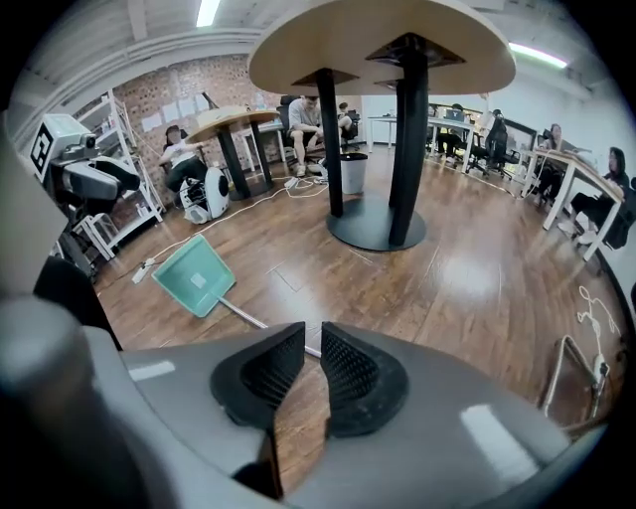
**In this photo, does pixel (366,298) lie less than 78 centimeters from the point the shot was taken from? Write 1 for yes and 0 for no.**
1

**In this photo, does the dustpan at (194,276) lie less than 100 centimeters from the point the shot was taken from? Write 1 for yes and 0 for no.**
1

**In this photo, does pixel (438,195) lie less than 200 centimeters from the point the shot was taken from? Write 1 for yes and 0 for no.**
1

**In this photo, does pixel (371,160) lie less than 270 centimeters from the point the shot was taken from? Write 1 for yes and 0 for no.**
1

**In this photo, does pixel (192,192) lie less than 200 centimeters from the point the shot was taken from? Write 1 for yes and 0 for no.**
1

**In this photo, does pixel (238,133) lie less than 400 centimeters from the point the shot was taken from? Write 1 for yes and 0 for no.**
1

